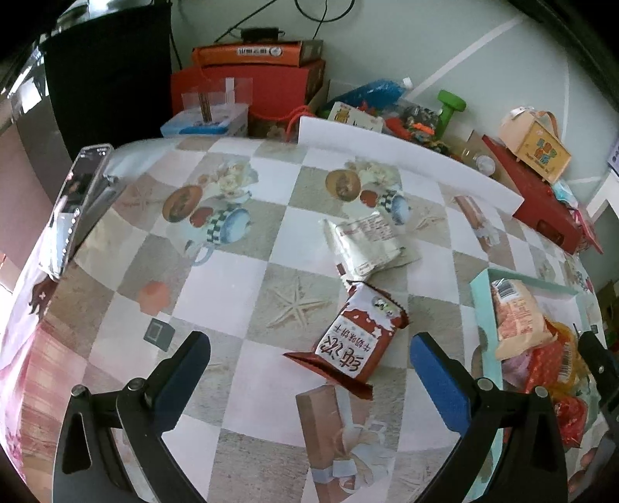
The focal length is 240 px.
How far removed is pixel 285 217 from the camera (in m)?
0.22

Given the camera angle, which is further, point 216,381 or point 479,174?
point 479,174

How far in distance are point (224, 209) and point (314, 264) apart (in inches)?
4.09

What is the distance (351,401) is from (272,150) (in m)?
0.28

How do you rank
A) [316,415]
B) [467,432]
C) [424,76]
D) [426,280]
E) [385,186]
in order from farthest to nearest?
[424,76], [385,186], [426,280], [316,415], [467,432]

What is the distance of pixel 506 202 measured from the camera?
29.6cm

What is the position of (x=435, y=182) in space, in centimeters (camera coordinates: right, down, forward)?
(18.1, -12.0, 28.9)

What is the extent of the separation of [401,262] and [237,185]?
0.18 m

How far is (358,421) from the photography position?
13.6 centimetres

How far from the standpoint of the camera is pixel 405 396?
0.485 ft

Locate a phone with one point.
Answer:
[73, 204]

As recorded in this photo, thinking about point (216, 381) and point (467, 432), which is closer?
point (467, 432)

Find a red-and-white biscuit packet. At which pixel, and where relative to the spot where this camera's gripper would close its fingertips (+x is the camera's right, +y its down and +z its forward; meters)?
[356,332], offset (0.031, 0.008, 0.017)

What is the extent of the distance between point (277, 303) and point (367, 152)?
0.25m

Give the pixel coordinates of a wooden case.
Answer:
[535, 142]

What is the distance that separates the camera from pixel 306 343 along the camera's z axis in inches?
6.43

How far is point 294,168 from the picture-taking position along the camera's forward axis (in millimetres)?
256

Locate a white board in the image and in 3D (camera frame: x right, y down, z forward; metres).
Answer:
[406,154], at (0.141, -0.160, 0.294)

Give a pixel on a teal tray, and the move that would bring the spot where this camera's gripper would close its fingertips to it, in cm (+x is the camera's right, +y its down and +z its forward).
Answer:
(480, 309), offset (16.6, 0.7, 5.3)

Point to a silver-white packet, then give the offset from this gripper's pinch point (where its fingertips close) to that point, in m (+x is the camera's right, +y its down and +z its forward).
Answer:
(366, 241), offset (0.049, -0.055, 0.064)

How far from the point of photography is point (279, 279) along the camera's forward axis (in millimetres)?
188

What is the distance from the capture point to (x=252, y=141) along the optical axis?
28.0 cm

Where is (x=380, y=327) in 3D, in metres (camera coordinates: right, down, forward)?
(0.048, 0.041, 0.151)
